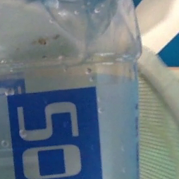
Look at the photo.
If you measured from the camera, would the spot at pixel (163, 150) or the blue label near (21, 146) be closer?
The blue label near (21, 146)

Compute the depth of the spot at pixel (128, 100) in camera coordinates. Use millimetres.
64 mm

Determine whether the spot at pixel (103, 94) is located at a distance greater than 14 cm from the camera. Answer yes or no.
No

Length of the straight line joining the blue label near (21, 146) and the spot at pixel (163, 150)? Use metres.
0.198 m

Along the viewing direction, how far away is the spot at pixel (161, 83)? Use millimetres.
244 mm

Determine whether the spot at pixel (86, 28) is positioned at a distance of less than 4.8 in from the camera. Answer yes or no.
Yes

